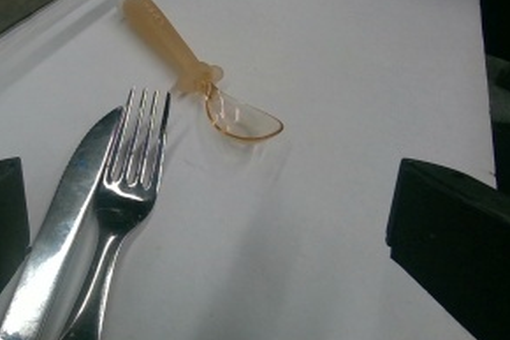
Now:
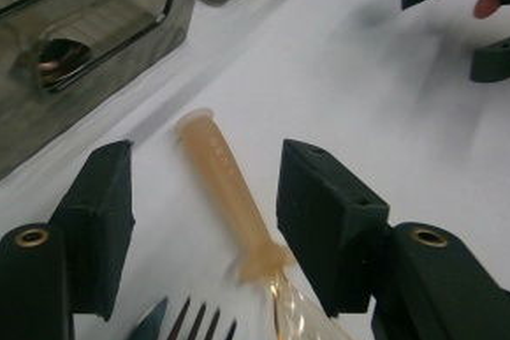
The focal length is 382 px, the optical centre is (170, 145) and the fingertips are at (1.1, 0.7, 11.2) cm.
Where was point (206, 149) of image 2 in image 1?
[142, 12]
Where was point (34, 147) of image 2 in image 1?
[3, 24]
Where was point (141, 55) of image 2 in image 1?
out of view
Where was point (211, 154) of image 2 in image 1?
[146, 13]
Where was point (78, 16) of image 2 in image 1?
out of view
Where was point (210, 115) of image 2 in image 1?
out of view
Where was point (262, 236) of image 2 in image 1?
[191, 59]
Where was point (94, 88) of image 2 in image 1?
out of view
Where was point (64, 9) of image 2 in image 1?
out of view
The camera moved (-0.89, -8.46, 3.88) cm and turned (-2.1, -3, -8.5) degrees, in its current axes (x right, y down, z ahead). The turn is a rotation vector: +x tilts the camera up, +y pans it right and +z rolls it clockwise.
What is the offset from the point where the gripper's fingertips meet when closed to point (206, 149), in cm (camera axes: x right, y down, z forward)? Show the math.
Same point in image 1: (142, 12)
Lens distortion: small
Corrected for the turn = (142, 12) rotated by (2.1, 3, 8.5) degrees = (183, -5)
Disparity in y = -5 - 149 = -154 px
Pixels from centre = -5 - 145 = -150 px
Depth = (focal length * move down - pixels from centre * move ahead) / disparity = (382 * (-8.46) - (-150) * 3.88) / (-154) = (-3231.72 - (-582)) / (-154) = -2649.72 / (-154) = 17.2 cm
Right of the camera = (x - centre x) * depth / focal length = (206 - 170) * 17.2 / 382 = 1.6 cm
Down from the camera = (y - centre y) * depth / focal length = (149 - 145) * 17.2 / 382 = 0.2 cm
Offset = (right, down, depth) - fingertips = (1.6, 0.2, 17.2) - (1.1, 0.7, 11.2) = (0.5, -0.5, 6.0) cm
Is that point where the fingertips would close? no
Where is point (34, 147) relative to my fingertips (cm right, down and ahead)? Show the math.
Same point in image 1: (3, 24)
Lens distortion: small
Corrected for the turn = (3, 24) rotated by (2.1, 3, 8.5) degrees = (45, -11)
Disparity in y = -11 - 147 = -158 px
Pixels from centre = -11 - 145 = -156 px
Depth = (focal length * move down - pixels from centre * move ahead) / disparity = (382 * (-8.46) - (-156) * 3.88) / (-158) = (-3231.72 - (-605.28)) / (-158) = -2626.44 / (-158) = 16.6 cm
Right of the camera = (x - centre x) * depth / focal length = (34 - 170) * 16.6 / 382 = -5.9 cm
Down from the camera = (y - centre y) * depth / focal length = (147 - 145) * 16.6 / 382 = 0.1 cm
Offset = (right, down, depth) - fingertips = (-5.9, 0.1, 16.6) - (1.1, 0.7, 11.2) = (-7.0, -0.6, 5.4) cm
Is that point where the fingertips would close? no
